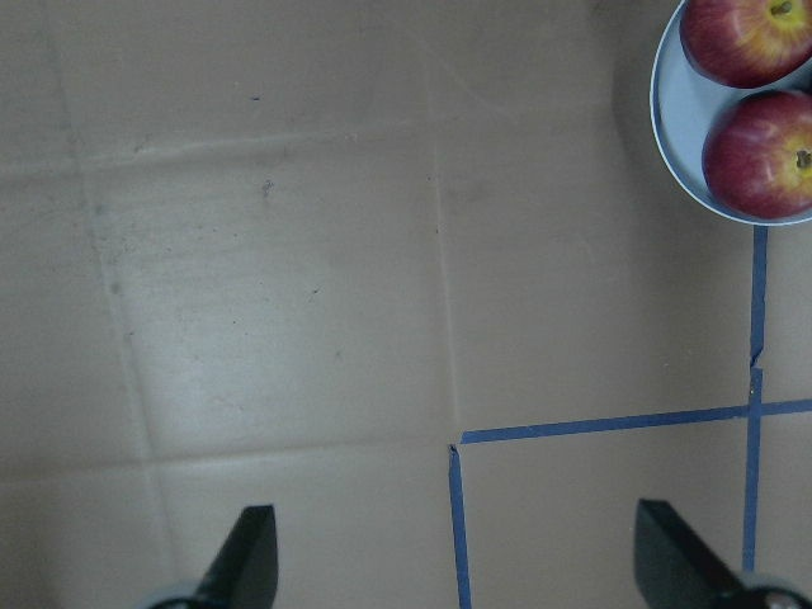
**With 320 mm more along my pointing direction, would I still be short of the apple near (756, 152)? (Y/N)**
N.

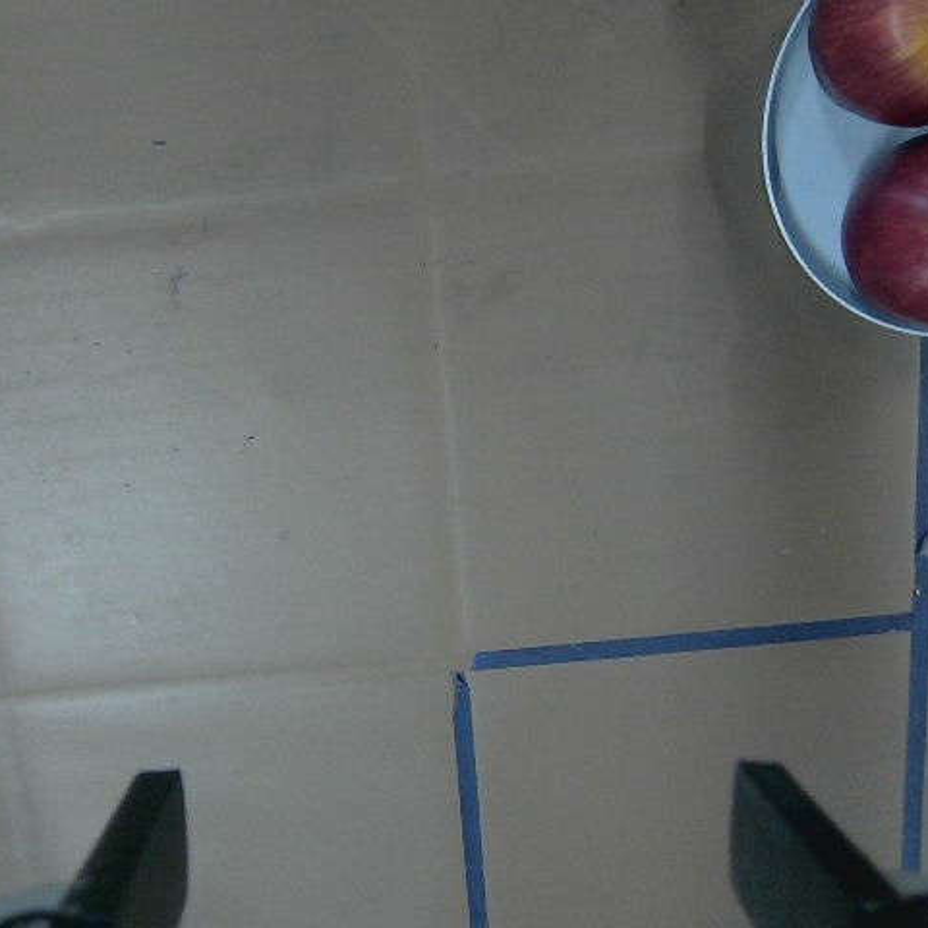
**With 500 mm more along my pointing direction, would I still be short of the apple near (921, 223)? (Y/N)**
N.

